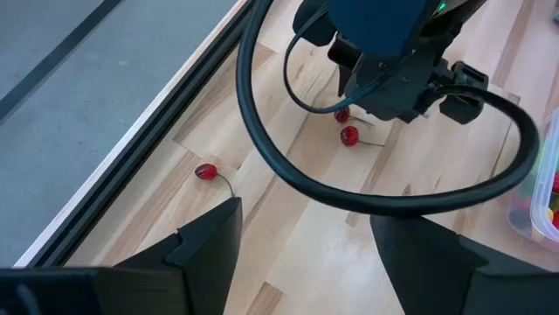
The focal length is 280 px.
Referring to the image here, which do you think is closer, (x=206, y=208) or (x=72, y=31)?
(x=206, y=208)

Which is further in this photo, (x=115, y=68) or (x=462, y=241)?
(x=115, y=68)

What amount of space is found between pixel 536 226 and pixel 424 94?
0.17 m

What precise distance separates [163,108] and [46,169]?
3.909ft

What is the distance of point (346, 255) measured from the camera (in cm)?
30.2

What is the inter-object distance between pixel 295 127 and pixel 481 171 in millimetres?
230

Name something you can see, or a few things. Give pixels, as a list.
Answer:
- black cable (288, 166)

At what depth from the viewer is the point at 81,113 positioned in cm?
124.6

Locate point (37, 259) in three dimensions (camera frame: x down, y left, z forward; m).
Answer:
(0.096, 0.239, 0.273)

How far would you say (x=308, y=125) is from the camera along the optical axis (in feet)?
1.14

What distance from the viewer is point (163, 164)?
32.5 cm

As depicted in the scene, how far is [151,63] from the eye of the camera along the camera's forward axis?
52.68 inches

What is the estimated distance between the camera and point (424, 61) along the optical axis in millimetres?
204

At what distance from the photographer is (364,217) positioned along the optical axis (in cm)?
31.5

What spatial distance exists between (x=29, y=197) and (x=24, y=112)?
400 mm

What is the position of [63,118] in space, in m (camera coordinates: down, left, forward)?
(-0.185, 0.966, 1.237)

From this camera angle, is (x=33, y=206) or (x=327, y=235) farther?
(x=33, y=206)

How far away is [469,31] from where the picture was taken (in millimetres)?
402
